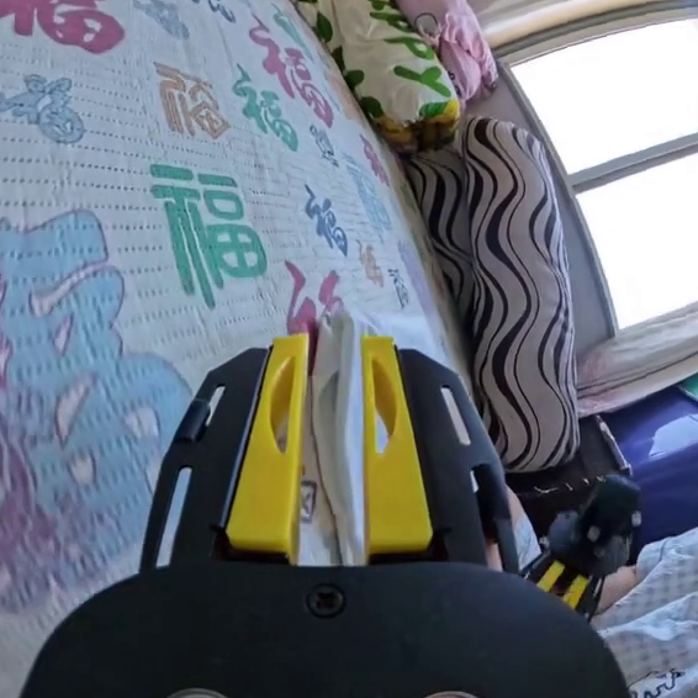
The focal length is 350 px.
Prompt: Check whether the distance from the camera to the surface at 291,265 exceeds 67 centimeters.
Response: No.

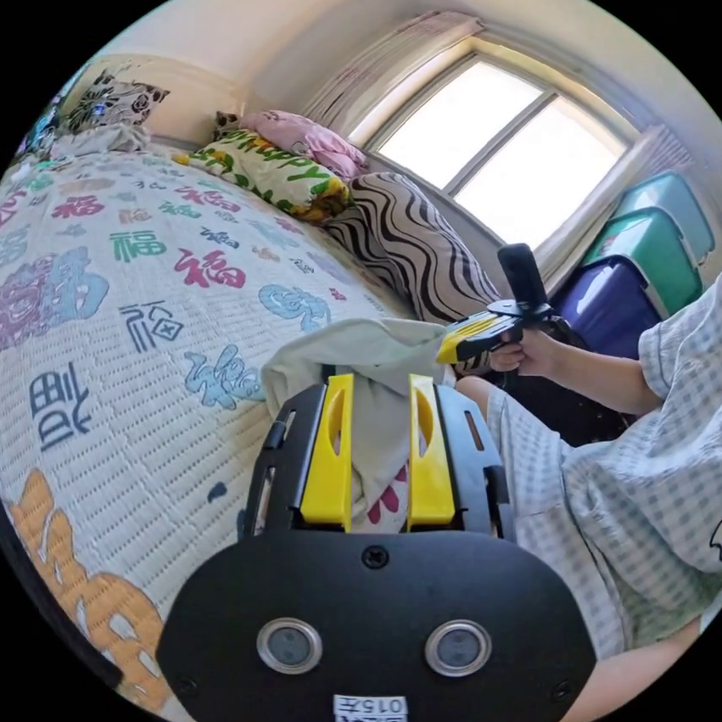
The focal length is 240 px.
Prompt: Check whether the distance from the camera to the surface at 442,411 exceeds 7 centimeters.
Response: Yes.

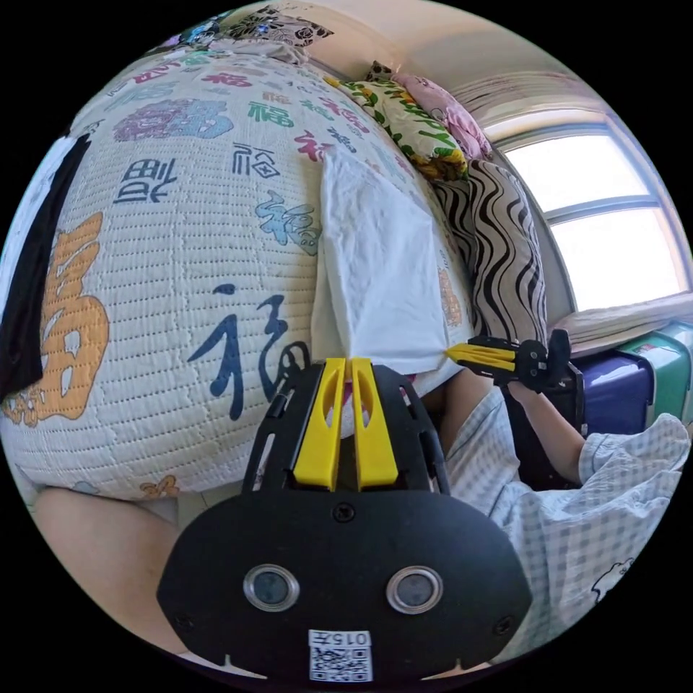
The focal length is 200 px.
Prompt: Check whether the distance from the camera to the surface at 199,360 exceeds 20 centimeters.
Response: No.

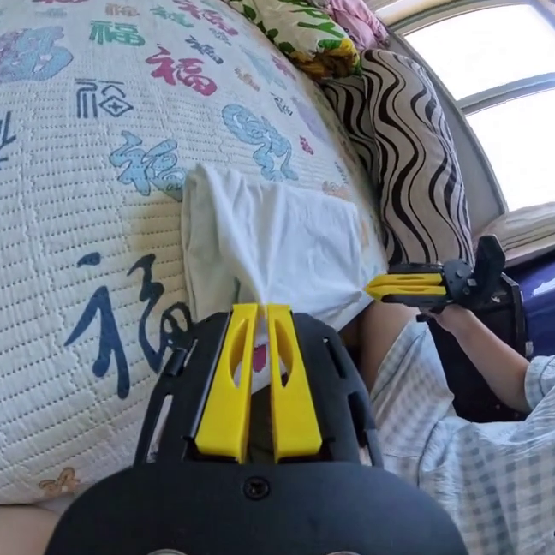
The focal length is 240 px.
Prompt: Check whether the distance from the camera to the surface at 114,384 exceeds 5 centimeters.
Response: Yes.

